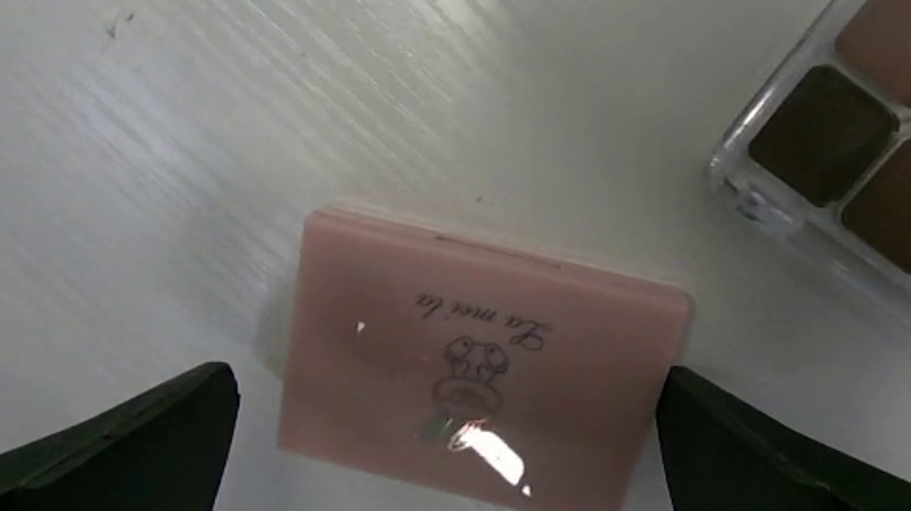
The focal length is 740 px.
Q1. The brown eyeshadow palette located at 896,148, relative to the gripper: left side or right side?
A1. right

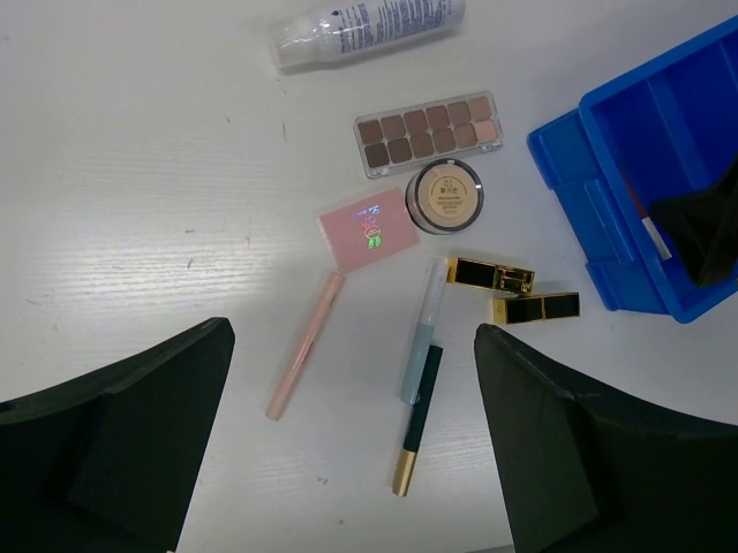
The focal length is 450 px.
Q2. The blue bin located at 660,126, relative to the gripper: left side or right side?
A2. right

